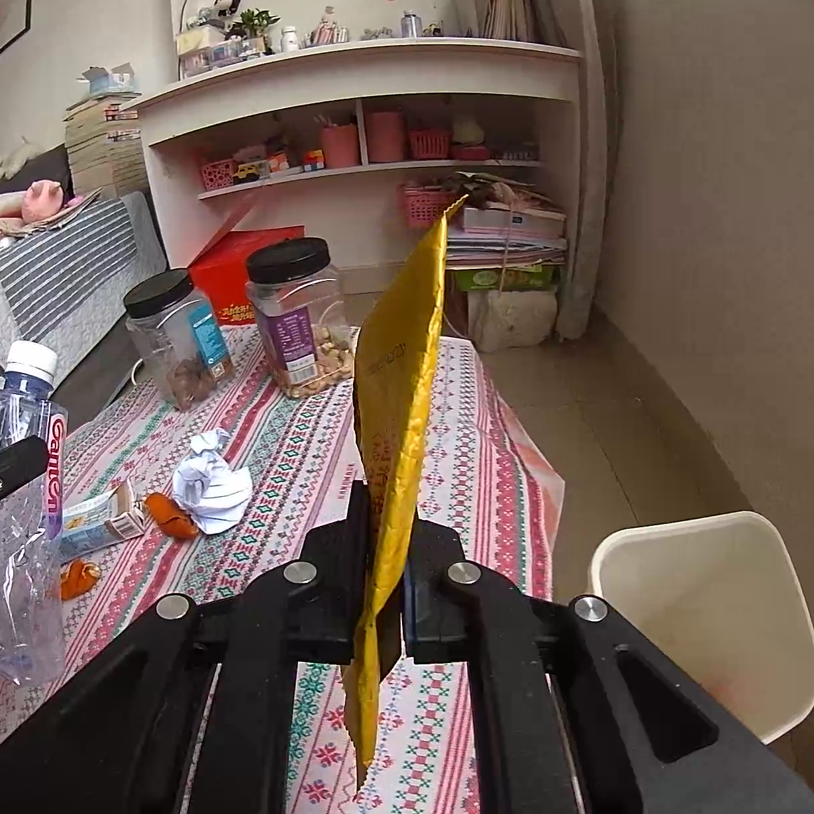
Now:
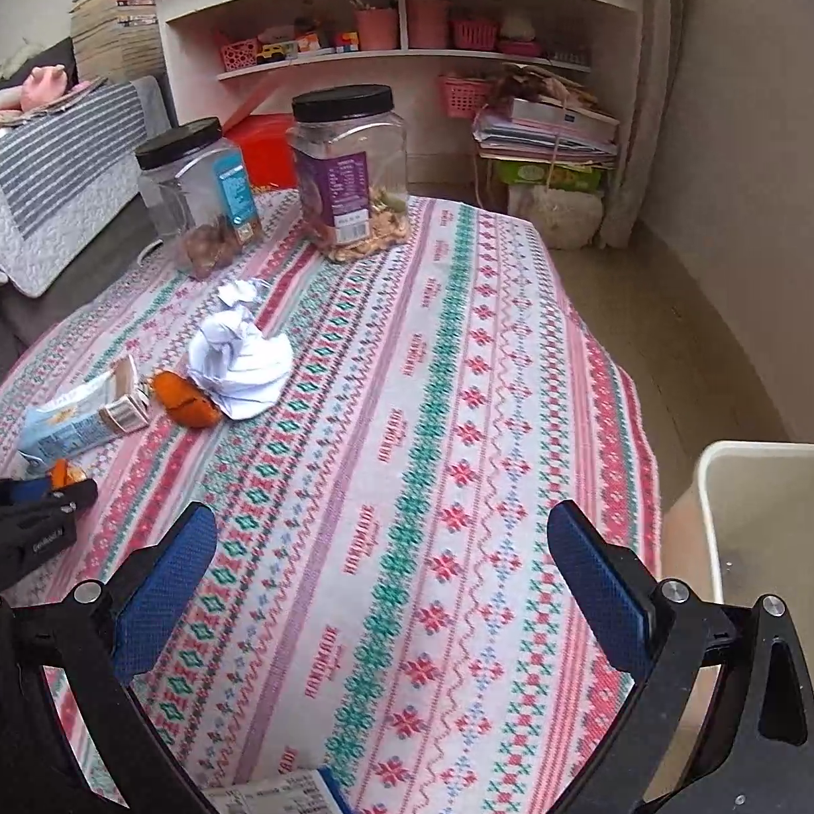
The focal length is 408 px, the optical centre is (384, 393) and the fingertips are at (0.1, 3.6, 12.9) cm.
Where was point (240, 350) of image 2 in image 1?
[210, 482]
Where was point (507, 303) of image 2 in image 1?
[427, 430]
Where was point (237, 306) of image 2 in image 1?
[203, 453]
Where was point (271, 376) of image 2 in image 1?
[236, 501]
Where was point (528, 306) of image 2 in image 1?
[446, 432]
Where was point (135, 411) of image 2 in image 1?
[133, 524]
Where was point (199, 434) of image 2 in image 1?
[183, 543]
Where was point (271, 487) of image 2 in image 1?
[235, 585]
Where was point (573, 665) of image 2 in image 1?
[461, 721]
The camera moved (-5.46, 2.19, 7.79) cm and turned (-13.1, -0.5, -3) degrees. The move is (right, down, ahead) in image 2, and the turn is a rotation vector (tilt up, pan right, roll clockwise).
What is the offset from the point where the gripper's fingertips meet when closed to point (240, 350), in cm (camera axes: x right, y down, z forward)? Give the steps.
In image 1: (210, 482)
Lens distortion: too large to triangulate
Depth ≈ 24.9 cm
Right of the camera ≈ -9.3 cm
Down from the camera ≈ -2.7 cm
From the fingertips = (right, down, depth) - fingertips = (-9.3, -2.7, 24.9) - (0.1, 3.6, 12.9) = (-9.4, -6.3, 12.0) cm
Is that point where the fingertips would close? no
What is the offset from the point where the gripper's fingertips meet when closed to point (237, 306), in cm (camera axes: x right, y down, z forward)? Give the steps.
In image 1: (203, 453)
Lens distortion: too large to triangulate
Depth ≈ 22.6 cm
Right of the camera ≈ -8.7 cm
Down from the camera ≈ -5.1 cm
From the fingertips = (right, down, depth) - fingertips = (-8.7, -5.1, 22.6) - (0.1, 3.6, 12.9) = (-8.8, -8.7, 9.7) cm
Is that point where the fingertips would close? no
